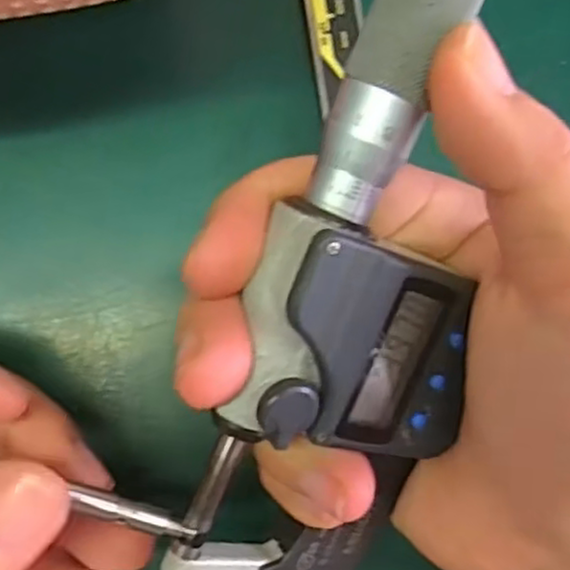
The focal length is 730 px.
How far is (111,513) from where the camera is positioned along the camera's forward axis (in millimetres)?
151

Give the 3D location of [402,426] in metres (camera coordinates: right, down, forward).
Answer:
(0.025, 0.030, 0.154)

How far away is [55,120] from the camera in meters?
0.214

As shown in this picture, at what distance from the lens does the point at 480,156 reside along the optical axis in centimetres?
12.6

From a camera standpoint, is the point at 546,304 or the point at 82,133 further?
the point at 82,133

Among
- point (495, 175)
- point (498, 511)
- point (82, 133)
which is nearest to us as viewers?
point (495, 175)

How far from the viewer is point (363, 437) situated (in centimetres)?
14.9

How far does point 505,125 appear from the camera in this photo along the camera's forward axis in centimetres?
12.2

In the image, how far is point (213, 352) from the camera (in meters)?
0.135

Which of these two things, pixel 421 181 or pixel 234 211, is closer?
pixel 234 211

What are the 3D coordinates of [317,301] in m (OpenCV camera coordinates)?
(0.006, 0.003, 0.131)

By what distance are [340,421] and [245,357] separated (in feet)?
0.078

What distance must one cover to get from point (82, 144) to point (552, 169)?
5.44 inches

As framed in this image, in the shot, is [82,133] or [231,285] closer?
[231,285]

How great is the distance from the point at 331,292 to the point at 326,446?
3.4 cm

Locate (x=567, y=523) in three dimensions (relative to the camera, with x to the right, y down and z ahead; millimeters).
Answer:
(56, 47, 141)

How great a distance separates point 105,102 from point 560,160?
14.0 centimetres

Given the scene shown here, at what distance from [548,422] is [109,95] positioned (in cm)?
15.3

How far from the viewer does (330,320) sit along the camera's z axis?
0.134 m

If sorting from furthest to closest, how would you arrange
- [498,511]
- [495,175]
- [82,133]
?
[82,133] → [498,511] → [495,175]

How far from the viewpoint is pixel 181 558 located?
0.509 ft

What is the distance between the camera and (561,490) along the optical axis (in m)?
0.137

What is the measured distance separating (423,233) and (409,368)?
3.0cm
